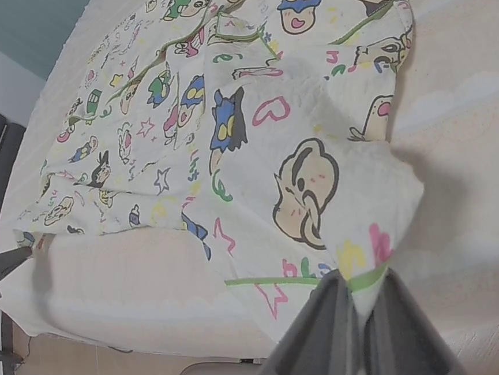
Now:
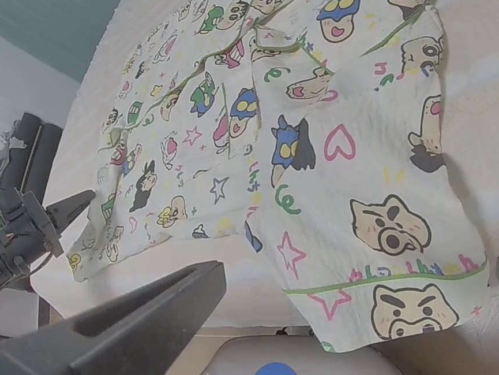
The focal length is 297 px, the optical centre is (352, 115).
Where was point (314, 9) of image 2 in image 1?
out of view
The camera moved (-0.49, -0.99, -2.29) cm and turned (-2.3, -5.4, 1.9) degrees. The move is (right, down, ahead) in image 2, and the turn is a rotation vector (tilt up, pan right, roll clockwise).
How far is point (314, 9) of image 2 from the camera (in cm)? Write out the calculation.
Match in image 1: out of view, so can't triangulate
Depth ≈ 28.2 cm
